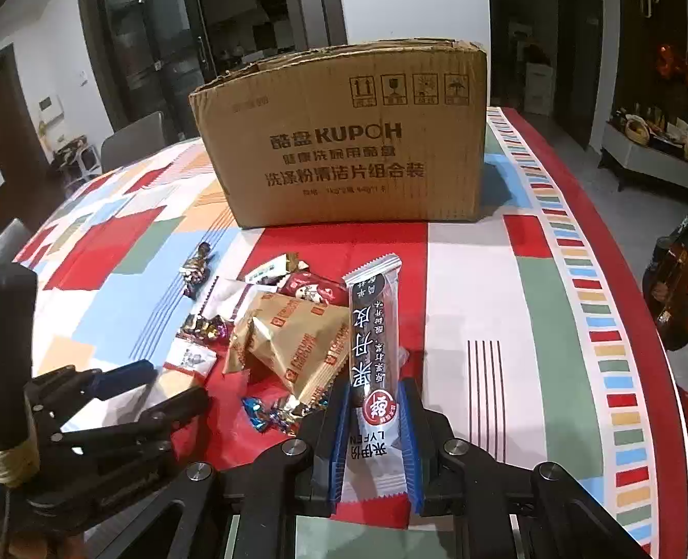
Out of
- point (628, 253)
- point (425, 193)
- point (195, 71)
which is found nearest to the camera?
point (425, 193)

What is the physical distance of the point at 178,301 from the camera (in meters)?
0.258

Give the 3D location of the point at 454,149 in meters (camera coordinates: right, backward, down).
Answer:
(0.080, -0.212, -0.099)

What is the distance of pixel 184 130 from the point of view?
1.618 metres

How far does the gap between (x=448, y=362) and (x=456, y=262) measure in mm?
87

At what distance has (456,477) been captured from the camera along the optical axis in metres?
0.063

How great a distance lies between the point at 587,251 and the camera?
214 mm

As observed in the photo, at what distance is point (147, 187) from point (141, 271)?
32.7cm

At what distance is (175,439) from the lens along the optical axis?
0.543ft

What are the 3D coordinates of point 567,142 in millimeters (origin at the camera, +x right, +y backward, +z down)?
(1873, -2046, -1229)

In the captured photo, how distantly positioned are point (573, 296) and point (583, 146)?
2812 mm

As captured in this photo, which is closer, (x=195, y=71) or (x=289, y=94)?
(x=289, y=94)

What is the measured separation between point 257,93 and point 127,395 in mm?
250

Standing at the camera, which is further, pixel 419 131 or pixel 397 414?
pixel 419 131

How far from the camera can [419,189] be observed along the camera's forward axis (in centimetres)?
24.7

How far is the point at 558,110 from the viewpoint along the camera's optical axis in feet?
7.727

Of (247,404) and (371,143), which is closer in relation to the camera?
(247,404)

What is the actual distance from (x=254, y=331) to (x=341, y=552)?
0.408 feet

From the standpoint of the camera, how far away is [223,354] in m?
0.207

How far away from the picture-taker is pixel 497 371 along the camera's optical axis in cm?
16.3

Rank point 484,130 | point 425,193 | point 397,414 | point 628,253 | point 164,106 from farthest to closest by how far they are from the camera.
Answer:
point 164,106, point 628,253, point 425,193, point 484,130, point 397,414

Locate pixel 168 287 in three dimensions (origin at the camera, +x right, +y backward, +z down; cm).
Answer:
(-17.1, -27.6, 0.5)

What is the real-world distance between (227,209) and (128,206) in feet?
0.960
